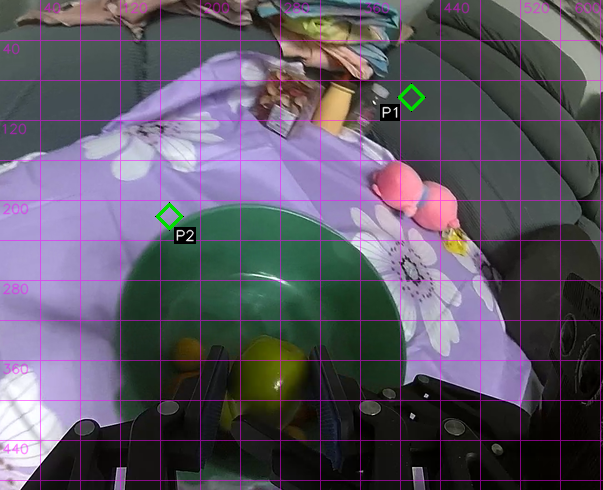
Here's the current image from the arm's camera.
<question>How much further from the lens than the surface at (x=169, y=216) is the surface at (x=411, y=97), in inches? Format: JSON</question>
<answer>{"estimate_in": 12.4}</answer>
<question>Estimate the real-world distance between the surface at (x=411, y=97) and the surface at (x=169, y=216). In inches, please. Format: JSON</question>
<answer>{"estimate_in": 24.2}</answer>
